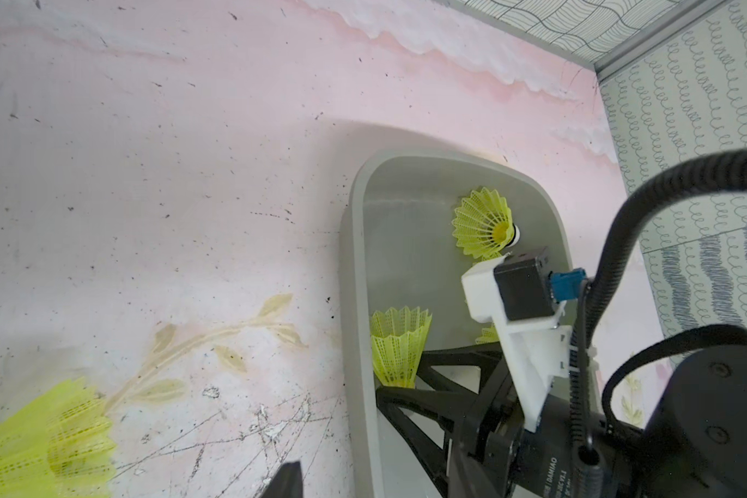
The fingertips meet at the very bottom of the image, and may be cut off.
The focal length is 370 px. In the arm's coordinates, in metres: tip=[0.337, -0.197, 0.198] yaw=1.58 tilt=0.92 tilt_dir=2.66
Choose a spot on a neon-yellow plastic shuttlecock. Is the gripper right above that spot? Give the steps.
Neon-yellow plastic shuttlecock: pixel (485, 230)
Going straight down, the gripper lands at: (235, 433)
Error right in the picture ≈ 0.219 m
Error up in the picture ≈ 0.173 m
Picture right, in the arm's axes = (cos(yaw), sin(yaw)) = (cos(1.58), sin(1.58)) = (-0.009, 1.000)
Picture up, in the arm's axes = (-sin(yaw), cos(yaw)) = (-1.000, -0.009)
Move = error right × picture right + error up × picture up = 0.219 × (-0.009, 1.000) + 0.173 × (-1.000, -0.009) = (-0.175, 0.217) m
Target = tip + move = (0.337, -0.197) + (-0.175, 0.217) = (0.162, 0.020) m
Distance to move = √((-0.175)² + 0.217²) = 0.279 m
Lined up (within 0.02 m)? 0.279 ≥ 0.02, so no
